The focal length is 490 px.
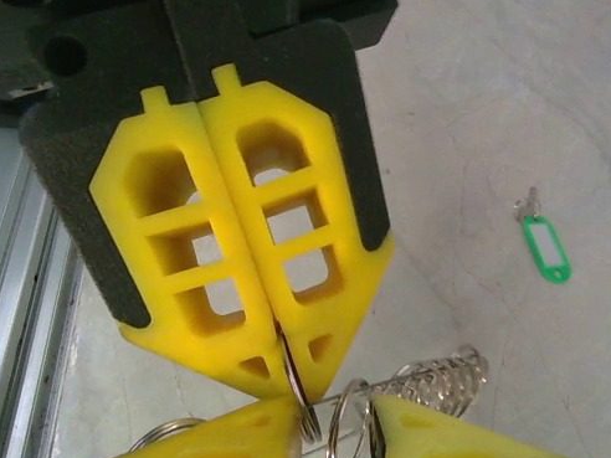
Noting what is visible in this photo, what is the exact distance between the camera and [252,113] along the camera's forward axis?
7.6cm

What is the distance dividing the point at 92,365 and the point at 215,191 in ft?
0.626

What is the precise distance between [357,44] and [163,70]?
6.6 cm

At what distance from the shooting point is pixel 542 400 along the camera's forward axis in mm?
251

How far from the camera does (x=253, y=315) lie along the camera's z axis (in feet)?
0.282

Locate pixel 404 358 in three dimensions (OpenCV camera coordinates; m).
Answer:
(0.052, 0.068, 0.254)

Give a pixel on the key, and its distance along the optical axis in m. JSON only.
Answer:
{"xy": [545, 248], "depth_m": 0.301}

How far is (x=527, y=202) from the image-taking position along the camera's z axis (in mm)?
322

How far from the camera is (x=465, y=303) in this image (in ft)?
0.906

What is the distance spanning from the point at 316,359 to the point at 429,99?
311mm

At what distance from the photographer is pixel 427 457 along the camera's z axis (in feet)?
0.221

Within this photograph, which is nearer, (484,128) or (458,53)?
(484,128)

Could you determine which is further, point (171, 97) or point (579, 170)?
point (579, 170)

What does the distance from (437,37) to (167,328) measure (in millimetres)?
392

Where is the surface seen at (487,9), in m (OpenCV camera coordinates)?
(0.167, -0.202, 0.440)

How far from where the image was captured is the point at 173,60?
0.074 meters

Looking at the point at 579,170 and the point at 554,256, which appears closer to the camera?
the point at 554,256

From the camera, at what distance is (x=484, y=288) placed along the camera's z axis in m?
0.283
